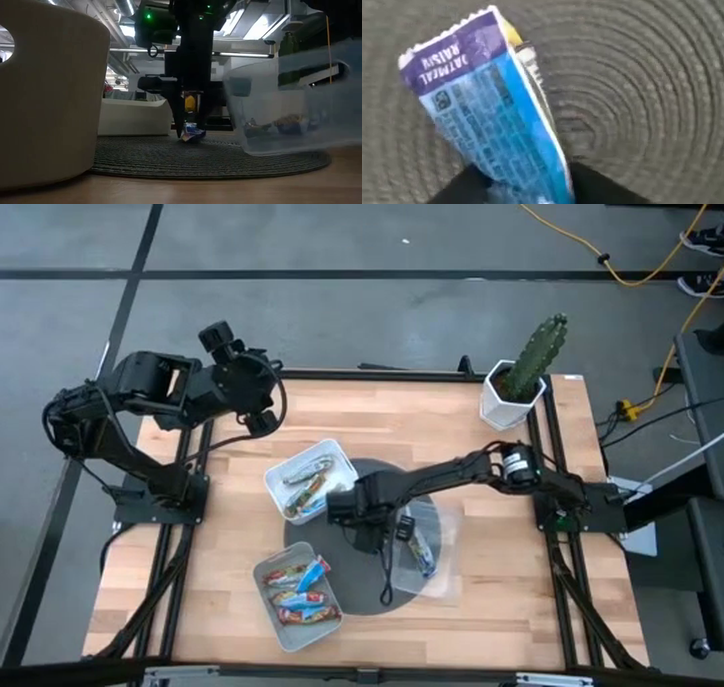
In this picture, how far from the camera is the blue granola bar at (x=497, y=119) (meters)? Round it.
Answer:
0.08 m
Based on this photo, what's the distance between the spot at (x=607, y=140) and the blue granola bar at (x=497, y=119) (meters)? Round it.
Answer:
0.05 m
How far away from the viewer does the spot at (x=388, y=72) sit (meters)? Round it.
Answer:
0.10 m
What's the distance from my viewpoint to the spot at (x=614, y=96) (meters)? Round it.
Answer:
0.11 m
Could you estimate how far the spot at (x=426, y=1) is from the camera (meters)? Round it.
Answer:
0.09 m
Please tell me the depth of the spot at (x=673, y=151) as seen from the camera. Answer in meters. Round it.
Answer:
0.12 m
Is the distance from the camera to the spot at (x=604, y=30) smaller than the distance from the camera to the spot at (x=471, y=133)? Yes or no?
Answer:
no
